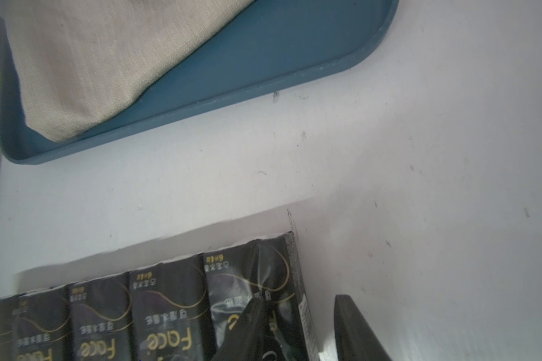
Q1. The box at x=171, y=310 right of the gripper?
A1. No.

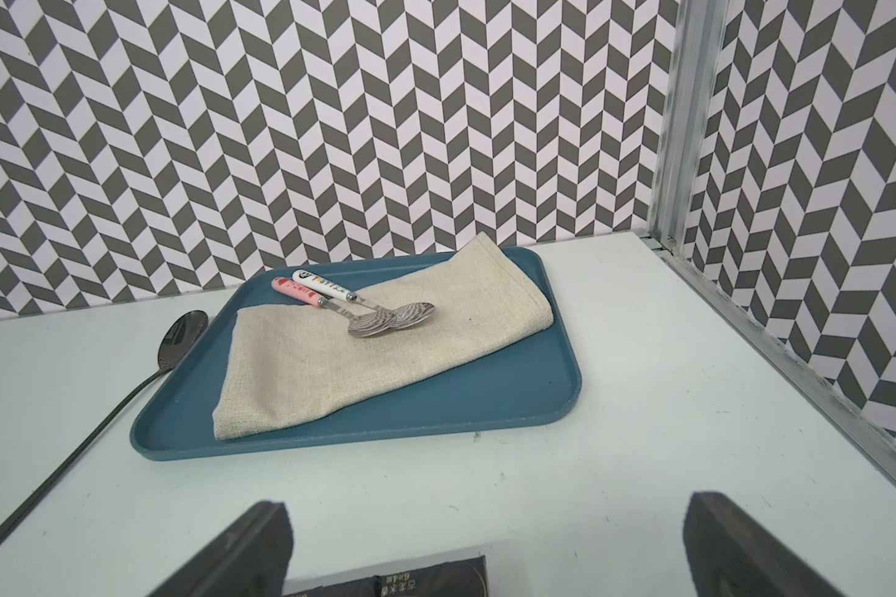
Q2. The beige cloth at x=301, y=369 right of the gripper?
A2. No.

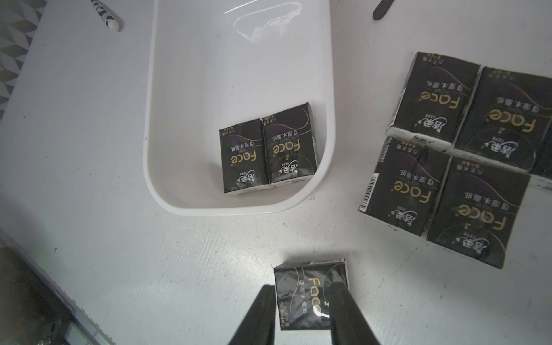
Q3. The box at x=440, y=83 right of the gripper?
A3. Yes.

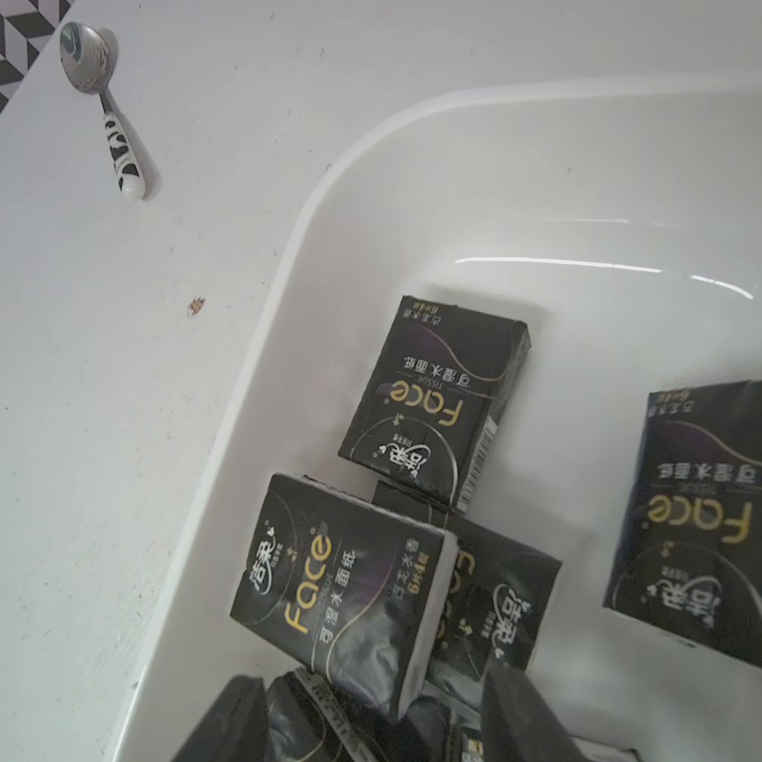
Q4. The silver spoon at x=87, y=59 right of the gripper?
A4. No.

